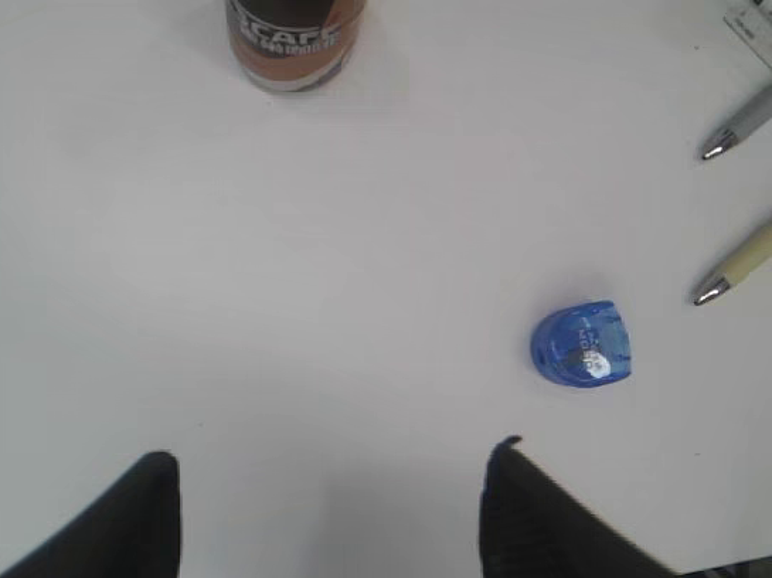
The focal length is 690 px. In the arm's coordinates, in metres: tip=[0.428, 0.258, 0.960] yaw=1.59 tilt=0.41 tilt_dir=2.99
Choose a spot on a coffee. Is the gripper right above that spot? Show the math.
Coffee: pixel (295, 34)
Spot straight below the gripper: (294, 403)
Error right in the image ≈ -0.003 m
Error up in the image ≈ 0.141 m
Image right, in the arm's axes = (cos(yaw), sin(yaw)) = (cos(1.59), sin(1.59)) = (-0.019, 1.000)
Image up, in the arm's axes = (-sin(yaw), cos(yaw)) = (-1.000, -0.019)
Move = error right * image right + error up * image up = -0.003 * (-0.019, 1.000) + 0.141 * (-1.000, -0.019) = (-0.141, -0.006) m
Goal = tip + move = (0.428, 0.258) + (-0.141, -0.006) = (0.287, 0.252) m
Length of the move = sqrt((-0.141)^2 + (-0.006)^2) = 0.141 m
Lined up (within 0.02 m)? 0.141 >= 0.02, so no
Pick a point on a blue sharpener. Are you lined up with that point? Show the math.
Blue sharpener: pixel (582, 349)
Spot straight below the gripper: (294, 403)
Error right in the image ≈ 0.125 m
Error up in the image ≈ 0.027 m
Image right, in the arm's axes = (cos(yaw), sin(yaw)) = (cos(1.59), sin(1.59)) = (-0.019, 1.000)
Image up, in the arm's axes = (-sin(yaw), cos(yaw)) = (-1.000, -0.019)
Move = error right * image right + error up * image up = 0.125 * (-0.019, 1.000) + 0.027 * (-1.000, -0.019) = (-0.029, 0.124) m
Goal = tip + move = (0.428, 0.258) + (-0.029, 0.124) = (0.399, 0.382) m
Length of the move = sqrt((-0.029)^2 + 0.124^2) = 0.127 m
Lined up (within 0.02 m)? 0.127 >= 0.02, so no
